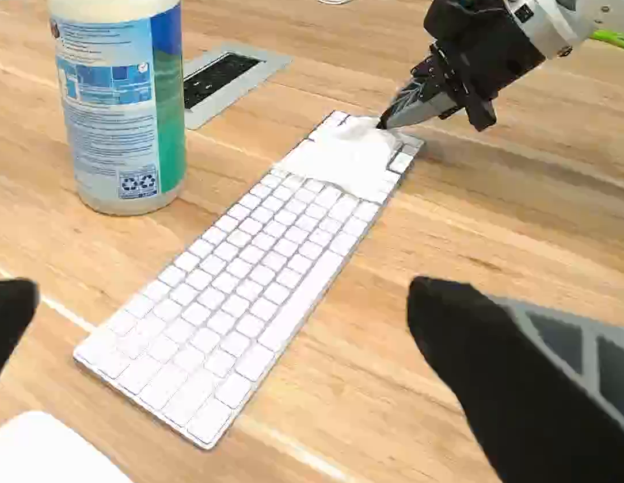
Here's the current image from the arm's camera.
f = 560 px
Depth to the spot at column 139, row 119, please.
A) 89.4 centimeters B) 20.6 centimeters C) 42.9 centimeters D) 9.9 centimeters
C) 42.9 centimeters
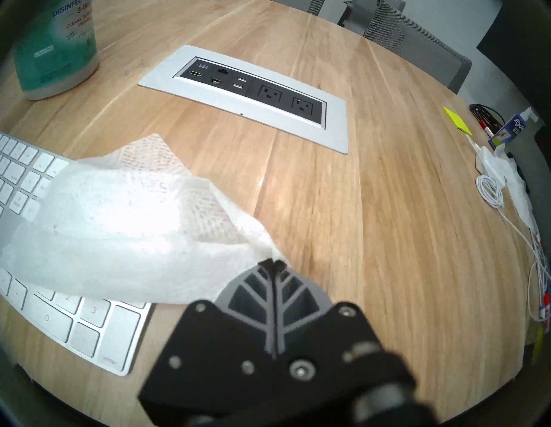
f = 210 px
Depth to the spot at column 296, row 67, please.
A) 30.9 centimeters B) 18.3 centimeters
A) 30.9 centimeters
